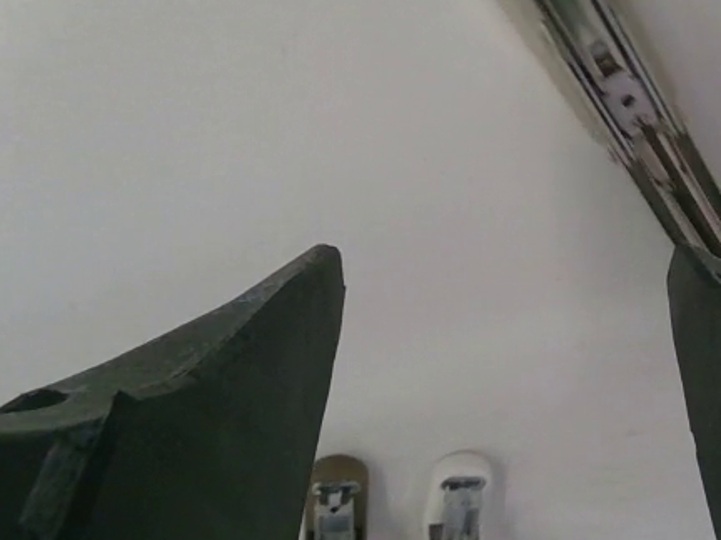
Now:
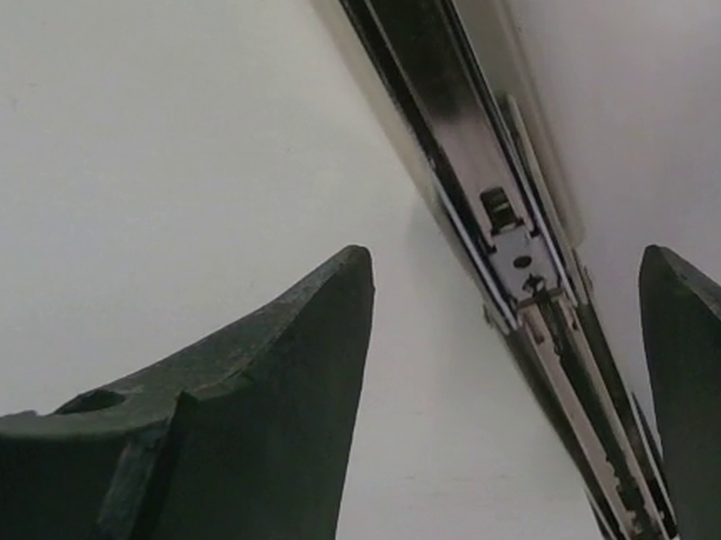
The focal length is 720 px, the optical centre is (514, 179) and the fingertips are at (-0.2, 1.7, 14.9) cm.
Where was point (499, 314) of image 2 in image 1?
[620, 147]
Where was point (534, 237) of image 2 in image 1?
[633, 80]
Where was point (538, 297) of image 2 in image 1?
[646, 132]
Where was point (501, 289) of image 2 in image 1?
[617, 126]
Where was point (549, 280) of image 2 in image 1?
[651, 115]
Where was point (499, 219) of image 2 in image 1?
[607, 67]
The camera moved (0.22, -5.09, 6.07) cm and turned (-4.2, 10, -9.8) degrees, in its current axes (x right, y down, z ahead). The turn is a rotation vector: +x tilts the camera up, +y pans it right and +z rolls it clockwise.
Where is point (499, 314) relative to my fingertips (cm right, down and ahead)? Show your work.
Match in image 1: (620, 147)
Lens distortion: small
With the camera's turn undone = (620, 147) rotated by (4.2, -10, 9.8) degrees = (503, 102)
Parallax in y = 102 - 314 = -212 px
Pixels from centre = 102 - 179 = -77 px
Depth = (focal length * move down - pixels from centre * move ahead) / parallax = (720 * (-5.09) - (-77) * 6.07) / (-212) = (-3664.8 - (-467.39)) / (-212) = -3197.41 / (-212) = 15.1 cm
Right of the camera = (x - centre x) * depth / focal length = (499 - 514) * 15.1 / 720 = -0.3 cm
Down from the camera = (y - centre y) * depth / focal length = (314 - 179) * 15.1 / 720 = 2.8 cm
Offset = (right, down, depth) - fingertips = (-0.3, 2.8, 15.1) - (-0.2, 1.7, 14.9) = (-0.1, 1.1, 0.2) cm
Between the fingers? yes
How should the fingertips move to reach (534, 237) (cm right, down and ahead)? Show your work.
Match in image 1: (633, 80)
Lens distortion: small
With the camera's turn undone = (633, 80) rotated by (4.2, -10, 9.8) degrees = (527, 39)
Parallax in y = 39 - 237 = -198 px
Pixels from centre = 39 - 179 = -140 px
Depth = (focal length * move down - pixels from centre * move ahead) / parallax = (720 * (-5.09) - (-140) * 6.07) / (-198) = (-3664.8 - (-849.8)) / (-198) = -2815 / (-198) = 14.2 cm
Right of the camera = (x - centre x) * depth / focal length = (534 - 514) * 14.2 / 720 = 0.4 cm
Down from the camera = (y - centre y) * depth / focal length = (237 - 179) * 14.2 / 720 = 1.1 cm
Offset = (right, down, depth) - fingertips = (0.4, 1.1, 14.2) - (-0.2, 1.7, 14.9) = (0.6, -0.6, -0.7) cm
Between the fingers? yes
